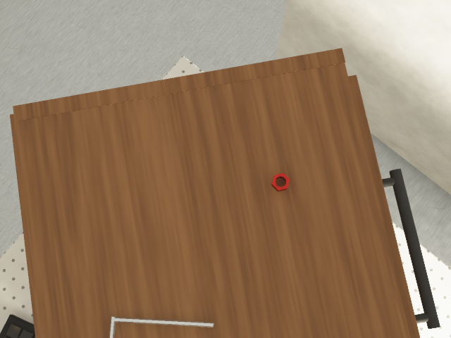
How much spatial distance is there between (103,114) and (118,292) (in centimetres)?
14.7

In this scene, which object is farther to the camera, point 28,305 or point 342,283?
point 28,305

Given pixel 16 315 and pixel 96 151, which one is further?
pixel 16 315

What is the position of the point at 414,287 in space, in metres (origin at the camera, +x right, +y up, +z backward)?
(0.271, -0.171, -0.864)

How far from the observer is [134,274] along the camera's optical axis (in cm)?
47.5

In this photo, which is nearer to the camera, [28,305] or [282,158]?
[282,158]

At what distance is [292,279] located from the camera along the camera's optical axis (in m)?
0.473

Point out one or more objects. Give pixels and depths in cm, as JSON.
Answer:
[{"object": "hex key", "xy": [155, 322], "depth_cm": 46.3}]

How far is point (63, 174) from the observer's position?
0.492 metres

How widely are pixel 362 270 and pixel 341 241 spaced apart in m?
0.028

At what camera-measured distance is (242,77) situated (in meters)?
0.508

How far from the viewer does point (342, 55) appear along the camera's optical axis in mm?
511

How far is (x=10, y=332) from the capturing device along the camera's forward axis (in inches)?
32.96

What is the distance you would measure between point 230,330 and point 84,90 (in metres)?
1.227

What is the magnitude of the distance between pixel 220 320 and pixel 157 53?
122.9cm

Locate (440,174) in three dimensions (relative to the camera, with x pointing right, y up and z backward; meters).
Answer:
(0.524, -0.013, -1.466)

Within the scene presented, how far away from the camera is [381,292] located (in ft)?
1.544

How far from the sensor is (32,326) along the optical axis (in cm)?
84.2
